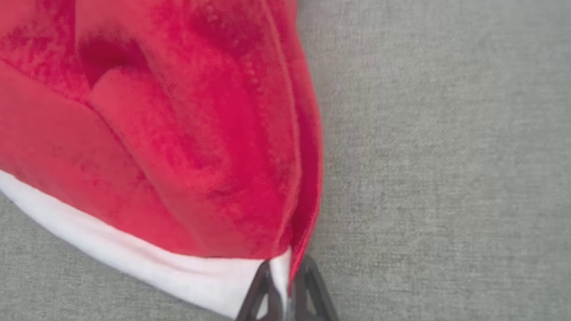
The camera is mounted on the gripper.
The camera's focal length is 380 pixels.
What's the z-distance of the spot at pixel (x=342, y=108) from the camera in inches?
About 5.1 in
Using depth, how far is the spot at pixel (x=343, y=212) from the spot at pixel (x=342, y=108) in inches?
About 1.4 in
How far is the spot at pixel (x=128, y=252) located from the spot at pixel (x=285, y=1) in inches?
About 3.6 in
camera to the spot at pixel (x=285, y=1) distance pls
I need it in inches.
About 4.6 in
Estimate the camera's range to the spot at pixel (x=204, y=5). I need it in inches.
About 4.1 in
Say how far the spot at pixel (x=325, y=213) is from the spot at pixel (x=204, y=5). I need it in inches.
About 2.5 in
